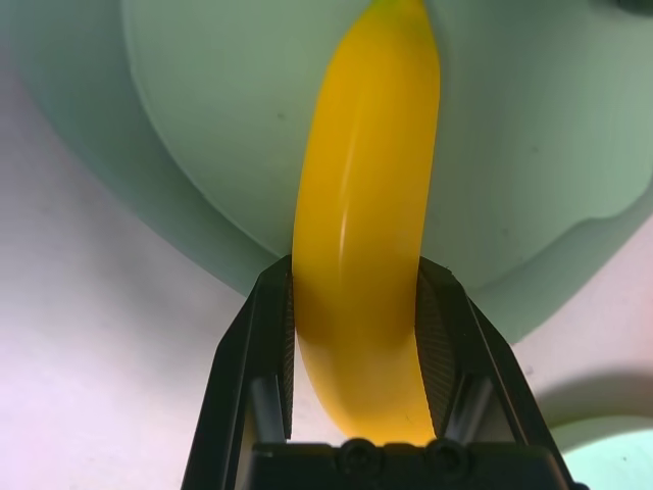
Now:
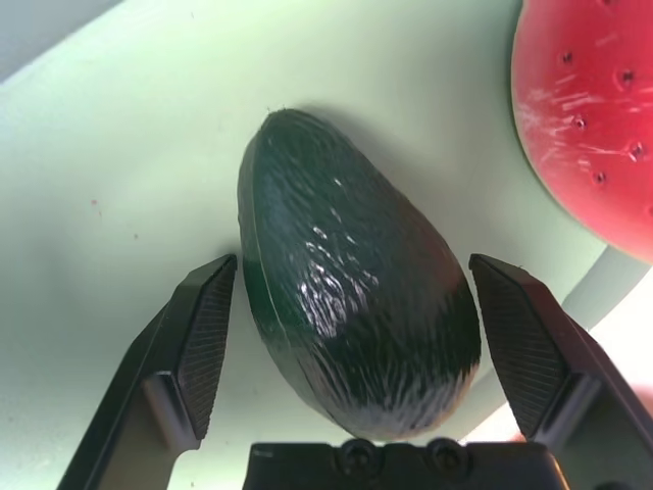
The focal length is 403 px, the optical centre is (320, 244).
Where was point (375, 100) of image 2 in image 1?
out of view
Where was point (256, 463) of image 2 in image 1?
on the gripper
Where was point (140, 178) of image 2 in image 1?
out of view
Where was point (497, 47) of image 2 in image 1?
out of view
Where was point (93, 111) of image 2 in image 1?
out of view
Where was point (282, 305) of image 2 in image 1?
moved
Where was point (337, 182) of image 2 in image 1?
out of view
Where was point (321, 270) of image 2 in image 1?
out of view
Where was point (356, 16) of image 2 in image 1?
out of view
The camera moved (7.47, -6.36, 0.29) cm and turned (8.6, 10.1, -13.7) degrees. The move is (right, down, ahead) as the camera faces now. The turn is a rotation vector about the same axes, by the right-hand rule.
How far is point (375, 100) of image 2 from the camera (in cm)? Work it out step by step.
Same point in image 1: out of view, so can't triangulate
Depth by eye: about 13.7 cm
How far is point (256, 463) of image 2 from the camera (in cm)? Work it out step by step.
Same point in image 1: it moves with the camera, so can't triangulate
Depth by eye: about 6.3 cm
